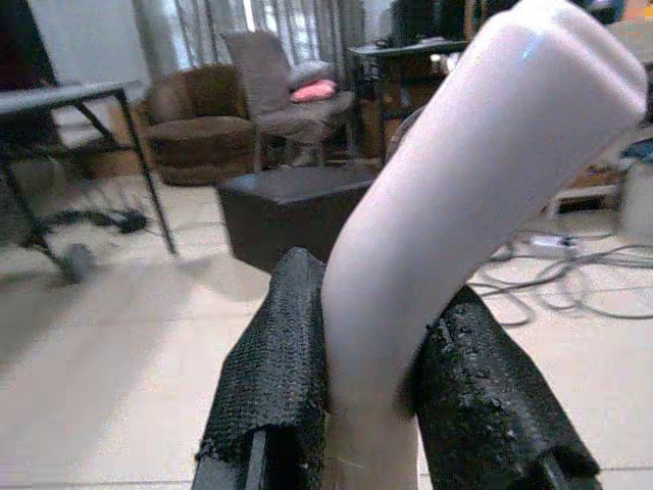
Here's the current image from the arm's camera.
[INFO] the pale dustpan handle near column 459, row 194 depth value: 6.1 cm
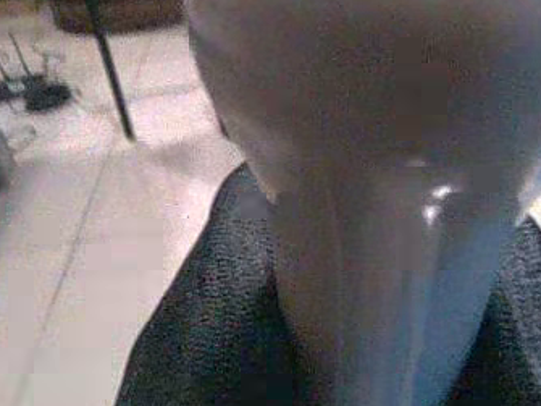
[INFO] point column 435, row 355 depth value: 6.0 cm
